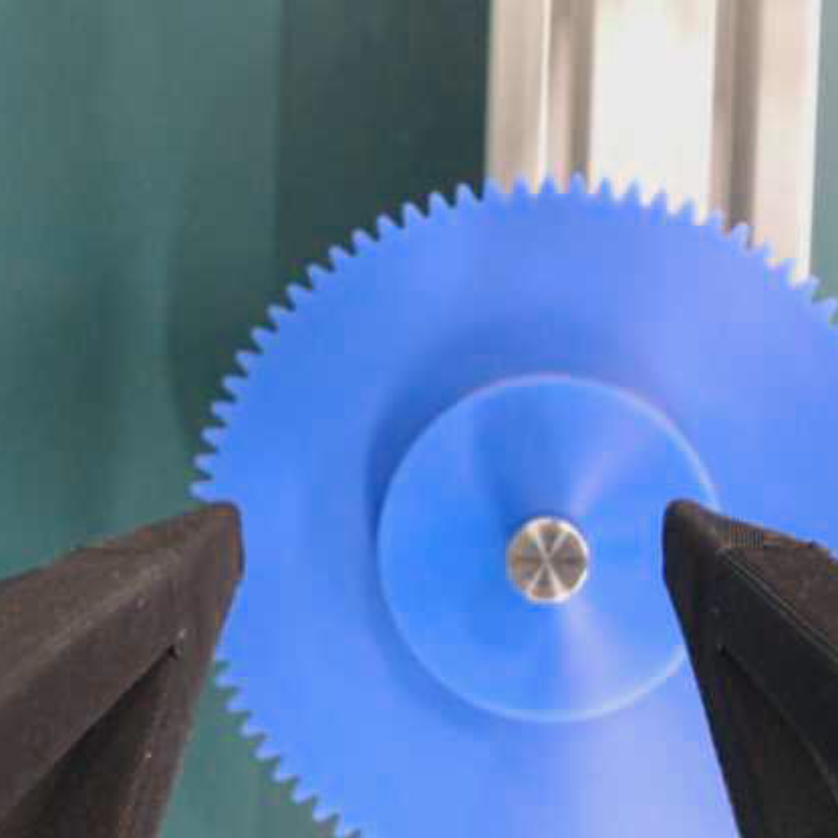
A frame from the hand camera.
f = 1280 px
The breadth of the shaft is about 1.2 cm.
